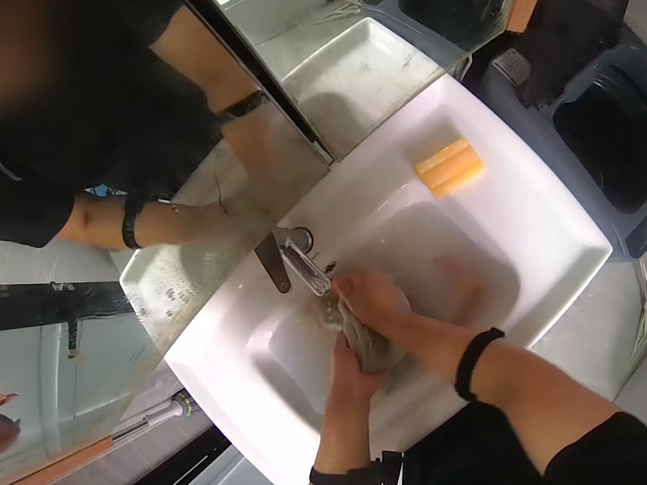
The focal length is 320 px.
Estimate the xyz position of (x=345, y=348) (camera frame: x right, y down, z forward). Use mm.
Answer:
(30, 155, 456)

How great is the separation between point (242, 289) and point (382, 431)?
0.373 metres

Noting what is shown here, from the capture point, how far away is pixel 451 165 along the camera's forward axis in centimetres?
50.3

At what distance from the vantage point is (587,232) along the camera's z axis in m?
0.411

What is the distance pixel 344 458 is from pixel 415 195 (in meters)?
0.461

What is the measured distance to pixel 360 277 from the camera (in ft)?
1.618

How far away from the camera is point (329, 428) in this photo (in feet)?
1.291

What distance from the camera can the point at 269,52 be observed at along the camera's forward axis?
5.192 feet

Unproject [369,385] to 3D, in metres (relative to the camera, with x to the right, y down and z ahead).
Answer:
(0.063, 0.208, 0.436)

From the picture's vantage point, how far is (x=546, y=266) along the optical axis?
436 mm

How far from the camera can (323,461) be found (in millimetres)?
363

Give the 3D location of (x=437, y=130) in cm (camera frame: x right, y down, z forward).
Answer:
(19.8, -20.3, 52.8)

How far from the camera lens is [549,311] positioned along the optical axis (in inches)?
17.21

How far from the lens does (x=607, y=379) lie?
98.7 centimetres
